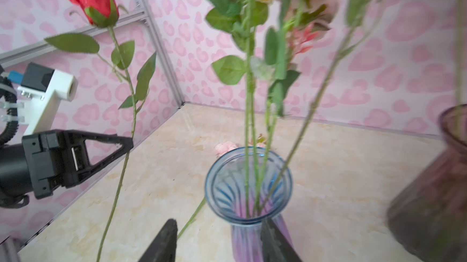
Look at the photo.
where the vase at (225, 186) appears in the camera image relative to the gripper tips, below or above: Above.
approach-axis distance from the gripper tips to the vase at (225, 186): 4.5 inches.
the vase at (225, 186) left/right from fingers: 0.5 inches right.
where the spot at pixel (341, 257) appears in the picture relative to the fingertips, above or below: Below.
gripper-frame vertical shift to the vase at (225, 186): 3.3 inches down.
